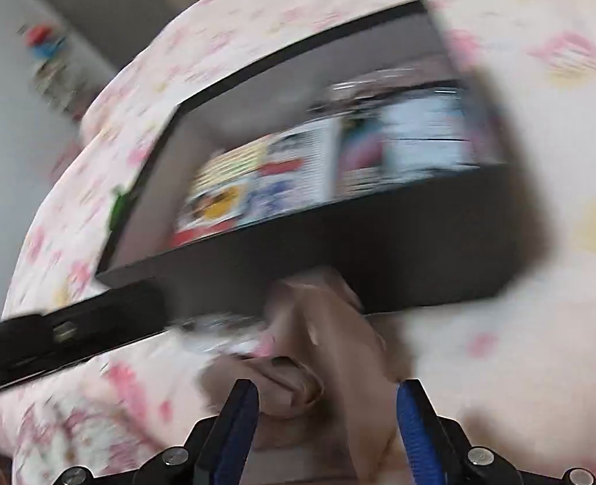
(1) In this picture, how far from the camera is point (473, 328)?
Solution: 17.4 centimetres
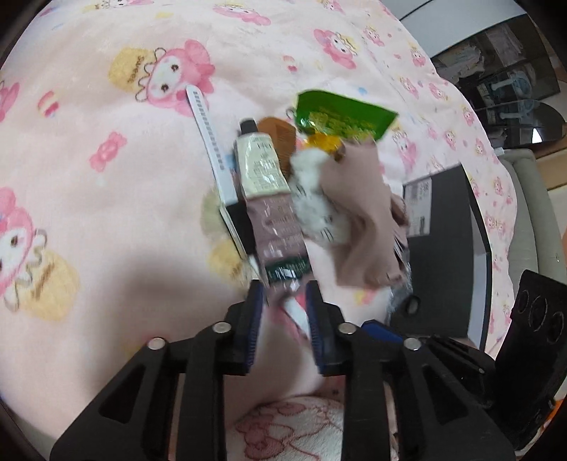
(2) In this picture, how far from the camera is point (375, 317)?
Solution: 21.3 centimetres
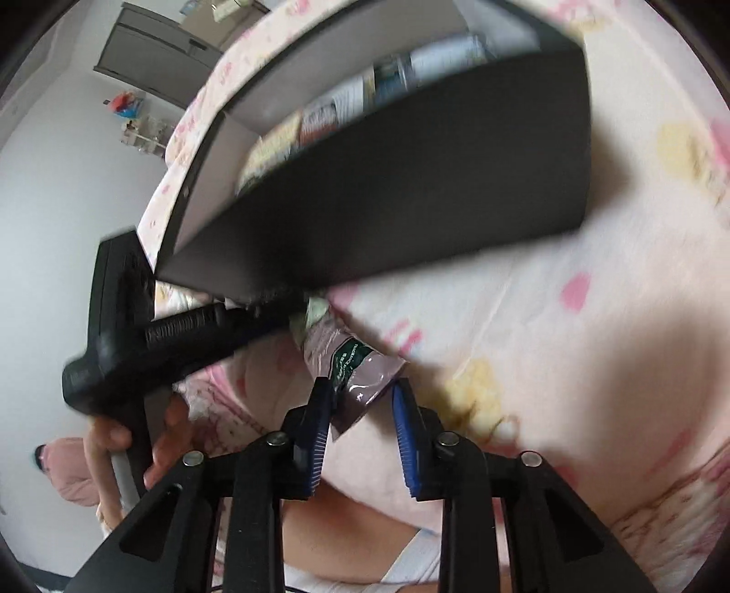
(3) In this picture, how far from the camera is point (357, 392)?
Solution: 12.5 centimetres
